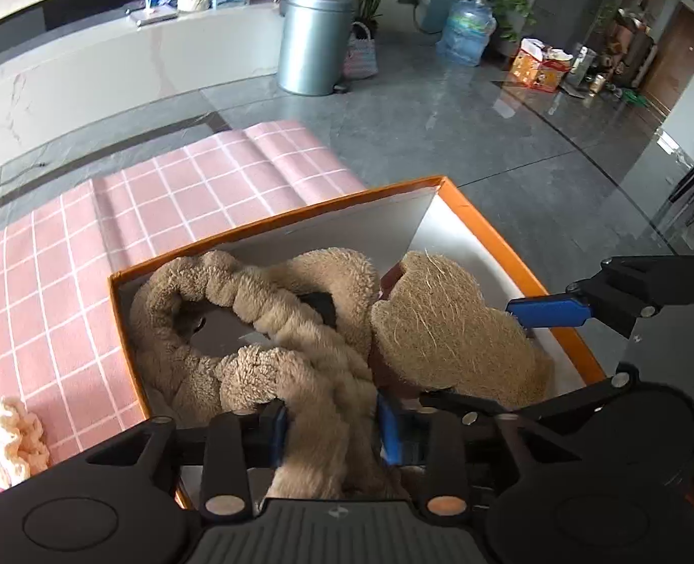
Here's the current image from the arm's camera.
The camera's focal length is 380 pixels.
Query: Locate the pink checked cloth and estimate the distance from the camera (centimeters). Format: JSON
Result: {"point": [83, 251], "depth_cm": 28.0}
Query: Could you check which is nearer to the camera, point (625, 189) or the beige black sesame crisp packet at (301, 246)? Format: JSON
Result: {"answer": null}
